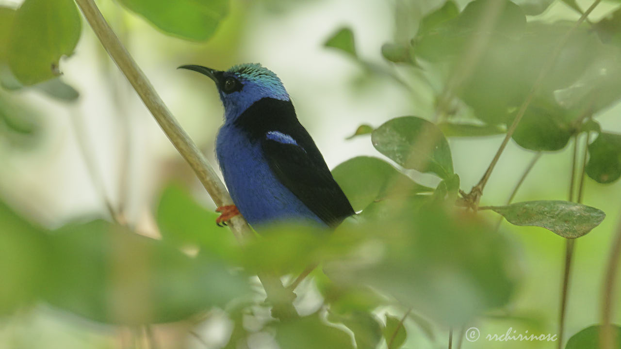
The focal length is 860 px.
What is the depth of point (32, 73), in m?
0.276
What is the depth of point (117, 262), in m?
0.194
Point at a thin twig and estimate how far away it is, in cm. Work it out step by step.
Pixel: (520, 182)
Edge pixels: (496, 229), (539, 151)
Span in the image = sqrt((539 - 496)^2 + (229 - 151)^2) = 89 px
Actual span: about 3.2 cm
Distance from the camera = focal length * actual span / span in the image = 860 * 3.2 / 89 = 30.9 cm
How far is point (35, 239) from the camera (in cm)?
18.9
